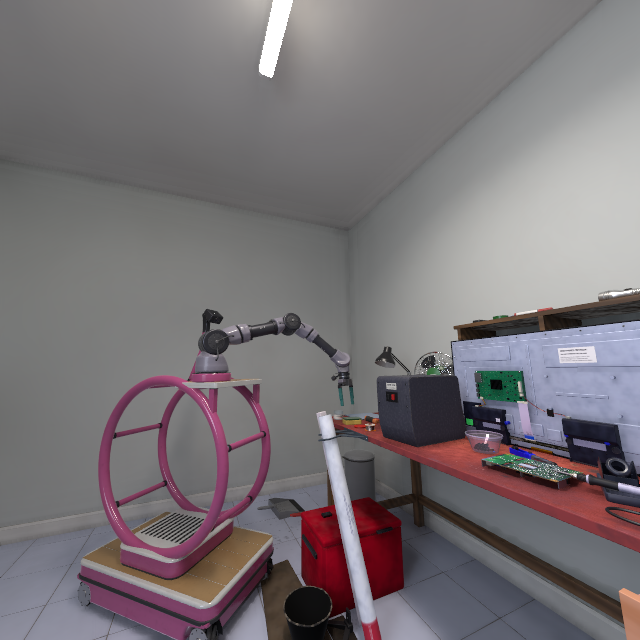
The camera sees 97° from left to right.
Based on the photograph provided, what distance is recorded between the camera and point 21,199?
2.071 m

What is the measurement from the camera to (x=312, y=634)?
41.22 inches

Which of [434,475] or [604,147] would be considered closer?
[604,147]

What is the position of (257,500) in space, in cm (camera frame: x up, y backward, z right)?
(-147.8, -230.4, -51.2)

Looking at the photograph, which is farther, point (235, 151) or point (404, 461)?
point (404, 461)

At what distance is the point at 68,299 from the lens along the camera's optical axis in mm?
2088

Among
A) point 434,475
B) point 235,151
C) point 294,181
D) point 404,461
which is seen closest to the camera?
point 434,475

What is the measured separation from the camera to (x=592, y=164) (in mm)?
1206

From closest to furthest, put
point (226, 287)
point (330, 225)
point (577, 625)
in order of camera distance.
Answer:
point (577, 625) → point (226, 287) → point (330, 225)

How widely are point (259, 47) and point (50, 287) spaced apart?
6.930 feet

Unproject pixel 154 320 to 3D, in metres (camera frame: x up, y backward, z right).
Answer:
(-0.004, -2.290, -1.347)

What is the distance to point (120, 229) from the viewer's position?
229.8 centimetres

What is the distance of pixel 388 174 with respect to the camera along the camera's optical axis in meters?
2.280

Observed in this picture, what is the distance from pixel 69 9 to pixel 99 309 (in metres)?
1.684

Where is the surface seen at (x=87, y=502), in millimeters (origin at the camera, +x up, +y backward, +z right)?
(-1263, -1948, -1609)

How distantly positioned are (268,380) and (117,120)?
213.3 cm

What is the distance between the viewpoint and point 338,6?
1.218 m

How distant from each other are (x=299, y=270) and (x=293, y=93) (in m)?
1.507

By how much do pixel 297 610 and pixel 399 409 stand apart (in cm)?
95.0

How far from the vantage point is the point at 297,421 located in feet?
8.620

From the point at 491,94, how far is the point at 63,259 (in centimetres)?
307.4

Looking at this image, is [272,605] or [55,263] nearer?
[272,605]

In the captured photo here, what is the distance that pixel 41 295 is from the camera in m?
2.029
